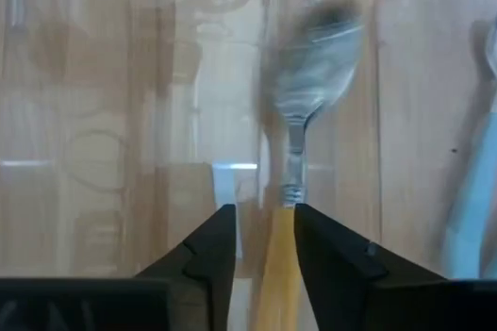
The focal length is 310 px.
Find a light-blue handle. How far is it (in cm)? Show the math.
Position in the image: (464, 236)
Endpoints: (460, 192), (491, 198)
Size in the image = sqrt((491 - 460)**2 + (198 - 192)**2) = 32 px
Real size ~ 1.6 cm
Distance = focal length * real size / size in the image = 310 * 1.6 / 32 = 15.5 cm
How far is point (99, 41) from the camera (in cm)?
13.7
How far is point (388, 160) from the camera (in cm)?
15.3
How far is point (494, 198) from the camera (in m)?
0.16
